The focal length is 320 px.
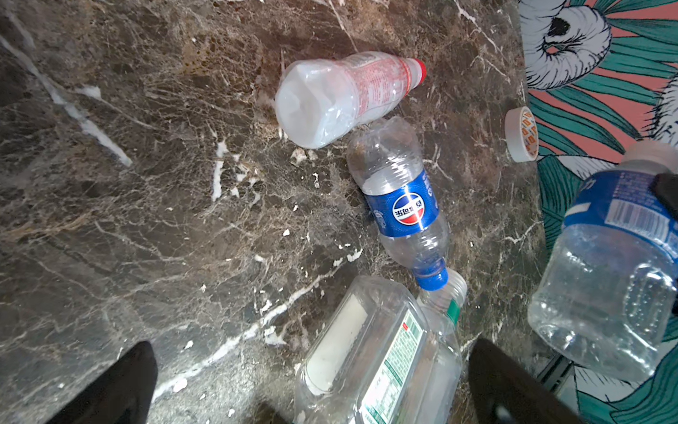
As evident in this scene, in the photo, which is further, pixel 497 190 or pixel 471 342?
pixel 497 190

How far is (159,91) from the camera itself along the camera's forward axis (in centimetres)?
18.3

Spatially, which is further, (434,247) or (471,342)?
(471,342)

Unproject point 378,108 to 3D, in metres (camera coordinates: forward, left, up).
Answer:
(0.252, -0.031, 0.078)

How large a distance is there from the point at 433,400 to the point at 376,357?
0.077 m

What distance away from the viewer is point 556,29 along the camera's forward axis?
0.701 m

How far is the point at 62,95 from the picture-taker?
150 mm

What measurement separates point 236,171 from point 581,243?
0.241m

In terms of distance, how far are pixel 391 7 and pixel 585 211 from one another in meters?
0.275

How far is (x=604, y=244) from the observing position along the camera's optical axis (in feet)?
0.739

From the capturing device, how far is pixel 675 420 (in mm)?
655

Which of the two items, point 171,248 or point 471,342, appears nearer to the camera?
point 171,248

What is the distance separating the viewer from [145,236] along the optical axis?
0.588 ft

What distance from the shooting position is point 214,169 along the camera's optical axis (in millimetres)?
208

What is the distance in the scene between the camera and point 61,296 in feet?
0.501

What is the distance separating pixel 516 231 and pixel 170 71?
581 mm

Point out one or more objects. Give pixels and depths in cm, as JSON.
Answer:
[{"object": "Pepsi bottle", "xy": [403, 205], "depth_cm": 27.2}]

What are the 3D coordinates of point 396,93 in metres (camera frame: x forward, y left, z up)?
(0.267, -0.048, 0.095)
